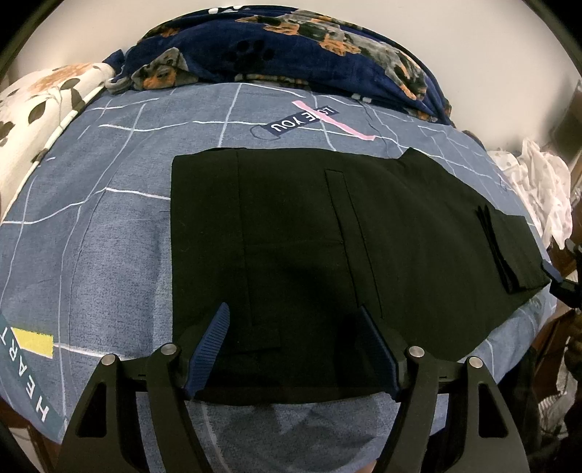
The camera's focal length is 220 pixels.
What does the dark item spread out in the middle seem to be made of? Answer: It seems to be made of soft black fabric.
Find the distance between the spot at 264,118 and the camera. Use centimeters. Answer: 25.2
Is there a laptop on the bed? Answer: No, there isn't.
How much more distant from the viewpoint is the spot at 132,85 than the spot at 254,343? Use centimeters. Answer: 14.8
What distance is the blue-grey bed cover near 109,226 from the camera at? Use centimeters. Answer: 12.0
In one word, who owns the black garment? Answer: Unknown
